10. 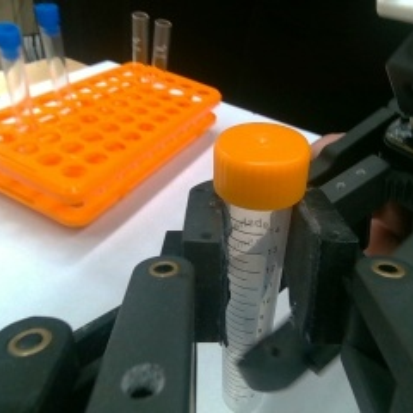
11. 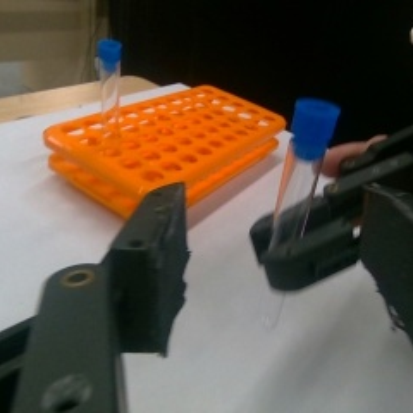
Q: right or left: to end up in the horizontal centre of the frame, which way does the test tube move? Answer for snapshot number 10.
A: right
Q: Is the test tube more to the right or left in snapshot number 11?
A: left
